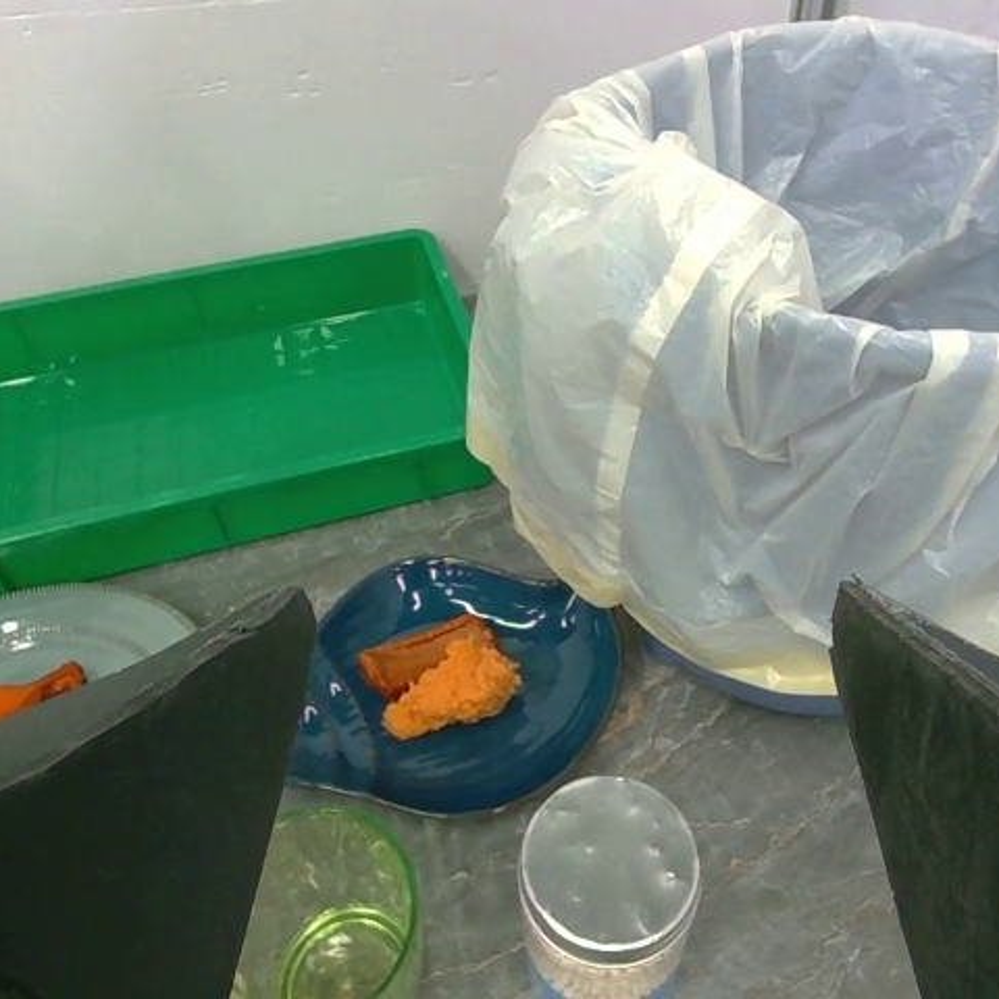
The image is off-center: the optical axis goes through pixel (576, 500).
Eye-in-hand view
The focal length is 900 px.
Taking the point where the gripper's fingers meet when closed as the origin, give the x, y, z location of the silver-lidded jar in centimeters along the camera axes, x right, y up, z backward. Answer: (1.2, -9.4, -13.6)
